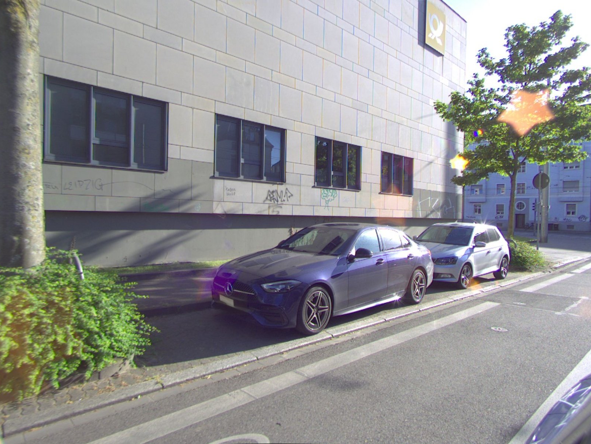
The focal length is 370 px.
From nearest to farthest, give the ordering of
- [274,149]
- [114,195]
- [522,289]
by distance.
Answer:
[114,195] < [522,289] < [274,149]

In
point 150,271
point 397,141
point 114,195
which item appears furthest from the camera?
point 397,141

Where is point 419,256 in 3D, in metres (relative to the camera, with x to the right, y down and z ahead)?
(2.27, 0.62, 6.86)

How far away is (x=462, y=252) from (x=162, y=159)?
743cm

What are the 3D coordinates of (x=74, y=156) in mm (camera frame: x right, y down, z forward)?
(-4663, -1331, 7462)

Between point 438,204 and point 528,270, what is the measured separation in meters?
6.96

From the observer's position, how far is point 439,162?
18385 millimetres

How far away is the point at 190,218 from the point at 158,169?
1488 mm

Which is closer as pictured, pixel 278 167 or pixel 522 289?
pixel 522 289

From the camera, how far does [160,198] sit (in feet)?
28.6

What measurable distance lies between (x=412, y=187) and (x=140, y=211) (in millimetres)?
12314

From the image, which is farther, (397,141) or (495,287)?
(397,141)

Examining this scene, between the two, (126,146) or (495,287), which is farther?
(495,287)

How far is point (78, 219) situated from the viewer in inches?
300

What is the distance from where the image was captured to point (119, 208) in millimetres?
8049

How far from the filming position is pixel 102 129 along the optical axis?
7841 mm

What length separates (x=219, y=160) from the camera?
9.95m

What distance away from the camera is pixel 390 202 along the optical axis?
15.5m

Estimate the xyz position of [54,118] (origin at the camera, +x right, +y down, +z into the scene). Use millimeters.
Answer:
(-4928, -2030, 7209)

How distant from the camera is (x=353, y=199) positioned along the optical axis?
13.9m

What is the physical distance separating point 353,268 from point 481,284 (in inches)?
210

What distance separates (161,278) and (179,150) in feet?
10.9

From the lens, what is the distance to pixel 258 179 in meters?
10.7
